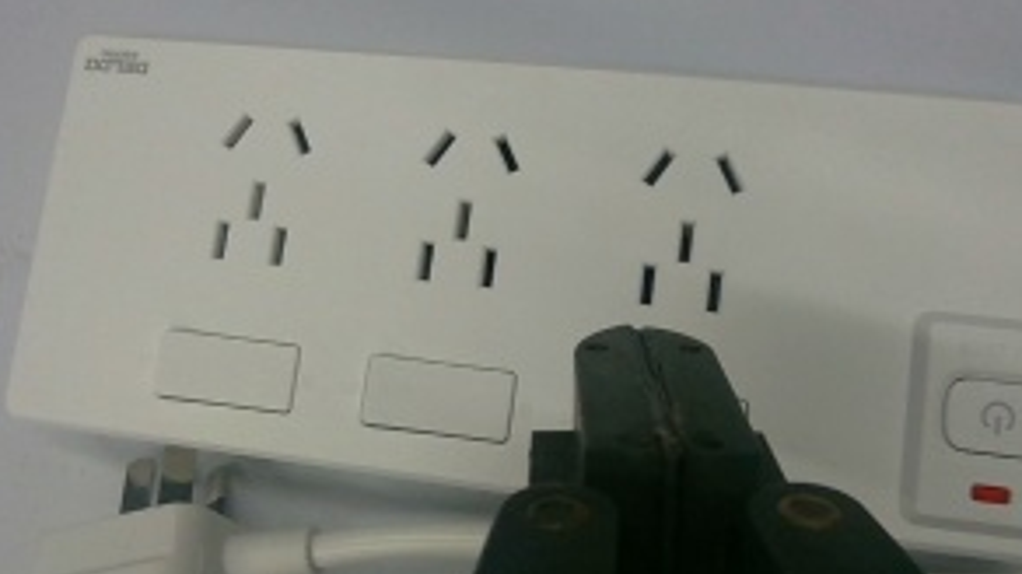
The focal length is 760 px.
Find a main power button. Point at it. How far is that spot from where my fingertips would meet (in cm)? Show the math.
Where the fingertips would meet: at (629, 390), depth ≈ 11.2 cm
Main power button: at (995, 421), depth ≈ 13.4 cm
Forward = object depth − fingertip depth = 13.4 − 11.2 = 2.2 cm
Right of the fingertips ≈ 6.7 cm
Down from the fingertips ≈ 0.7 cm
Distance = √(forward² + right² + down²) = √(2.2² + 6.7² + 0.7²) = 7.1 cm
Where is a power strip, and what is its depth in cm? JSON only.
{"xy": [351, 232], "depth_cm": 15.4}
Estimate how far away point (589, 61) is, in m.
0.18
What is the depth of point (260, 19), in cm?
19.0
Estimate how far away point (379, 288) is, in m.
0.15
